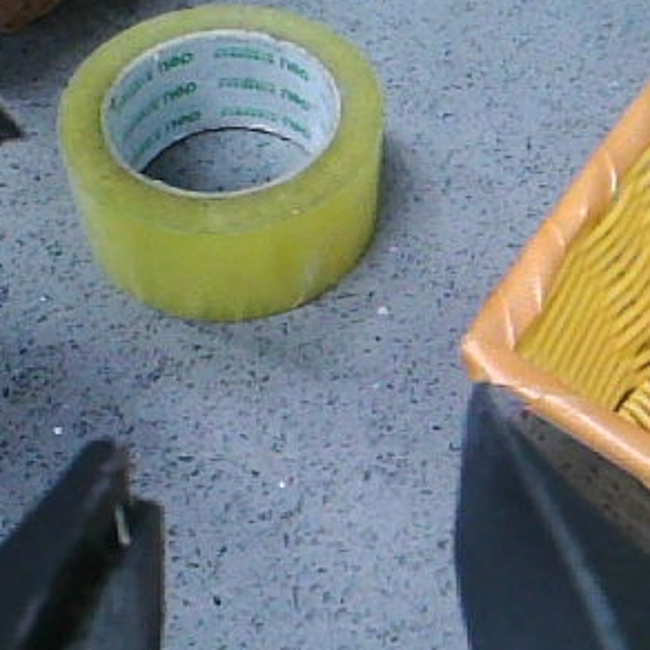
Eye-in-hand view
will need to grip the tape, how wide is it
Roughly is fine. Don't use digits.
Ten centimetres
how far away is the tape from the camera in this shot
Roughly is fine. Don't use digits.
Thirty-five centimetres
